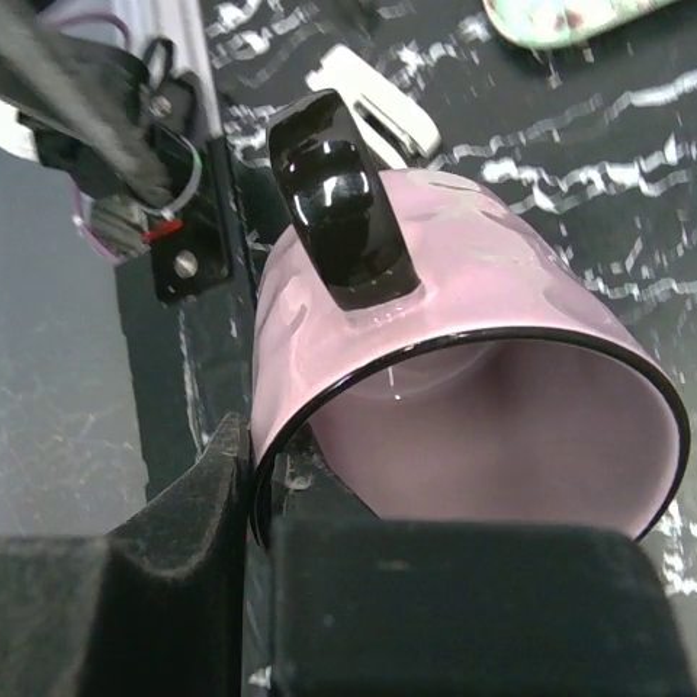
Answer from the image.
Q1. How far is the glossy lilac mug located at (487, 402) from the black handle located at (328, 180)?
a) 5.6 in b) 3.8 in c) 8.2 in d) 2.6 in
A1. b

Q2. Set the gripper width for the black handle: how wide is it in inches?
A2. 0.6 in

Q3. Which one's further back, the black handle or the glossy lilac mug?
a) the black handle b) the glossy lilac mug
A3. b

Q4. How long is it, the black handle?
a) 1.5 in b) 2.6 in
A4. a

